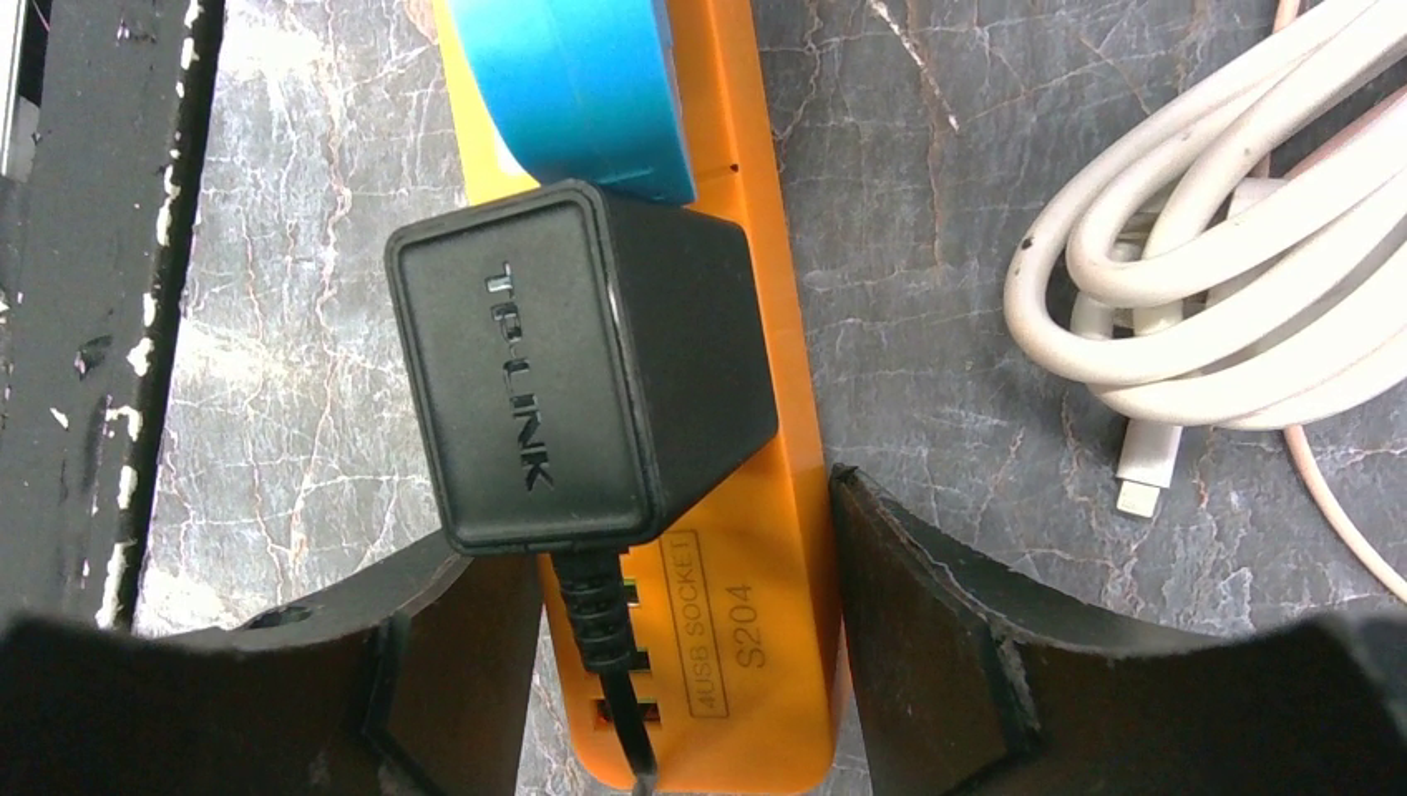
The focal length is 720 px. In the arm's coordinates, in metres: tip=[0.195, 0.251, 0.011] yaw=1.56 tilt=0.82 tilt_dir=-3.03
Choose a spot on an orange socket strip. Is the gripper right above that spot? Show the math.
Orange socket strip: pixel (735, 614)
Where the gripper would land: (692, 480)
Error right in the picture ≈ 0.012 m
Error up in the picture ≈ -0.015 m
Picture right, in the arm's axes = (cos(yaw), sin(yaw)) = (cos(1.56), sin(1.56)) = (0.011, 1.000)
Picture up, in the arm's axes = (-sin(yaw), cos(yaw)) = (-1.000, 0.011)
Move = error right × picture right + error up × picture up = 0.012 × (0.011, 1.000) + (-0.015) × (-1.000, 0.011) = (0.015, 0.012) m
Goal = tip + move = (0.195, 0.251) + (0.015, 0.012) = (0.210, 0.263) m
Distance to move = √(0.015² + 0.012²) = 0.019 m
Lined up (within 0.02 m)? 0.019 < 0.02, so yes
